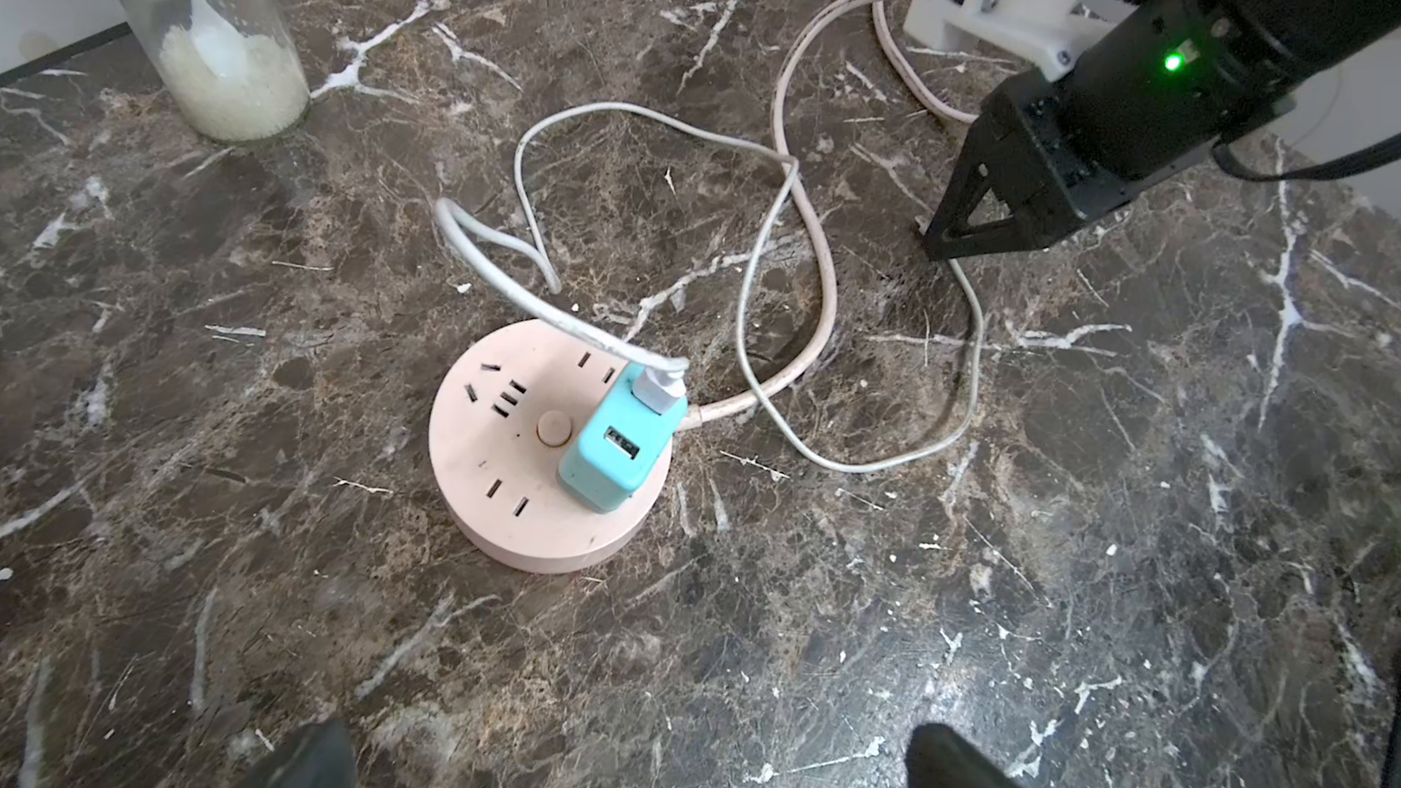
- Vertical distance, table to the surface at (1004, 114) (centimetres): 9.7
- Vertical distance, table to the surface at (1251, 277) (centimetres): 0.0
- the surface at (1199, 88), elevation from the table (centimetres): 13.6
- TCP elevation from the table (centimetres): 14.8
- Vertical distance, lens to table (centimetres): 25.5
